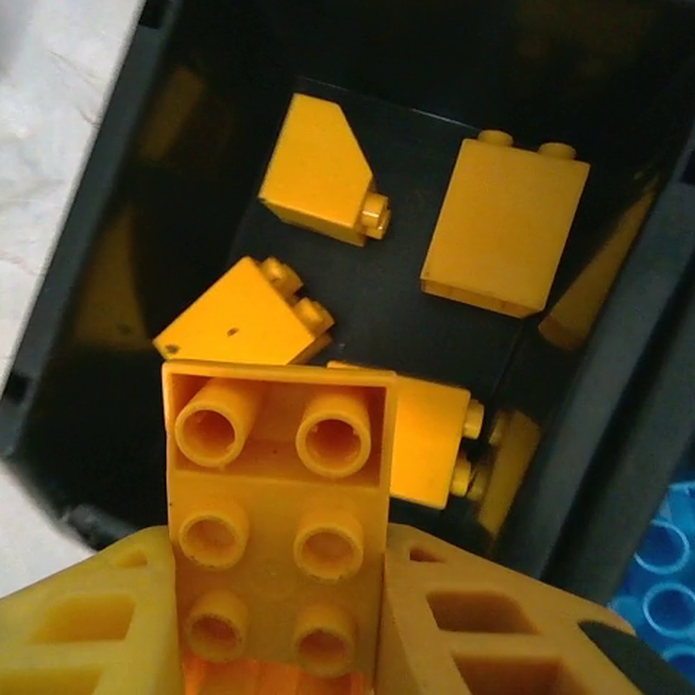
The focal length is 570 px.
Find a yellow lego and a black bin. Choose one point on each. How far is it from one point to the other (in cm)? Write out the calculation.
Yellow lego: pixel (316, 187), depth ≈ 15.9 cm
Black bin: pixel (629, 80), depth ≈ 12.2 cm
Offset across the image ≈ 6.6 cm
Depth offset = 15.9 - 12.2 = 3.7 cm
Straight-line distance = √(offset across the image² + depth offset²) = √(6.6² + 3.7²) = 7.6 cm
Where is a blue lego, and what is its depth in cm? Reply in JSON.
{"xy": [676, 597], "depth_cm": 14.5}
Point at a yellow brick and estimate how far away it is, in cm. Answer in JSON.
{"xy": [249, 319], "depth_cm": 16.3}
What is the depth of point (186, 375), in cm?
7.6
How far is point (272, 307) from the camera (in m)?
0.162
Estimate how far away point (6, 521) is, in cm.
22.6
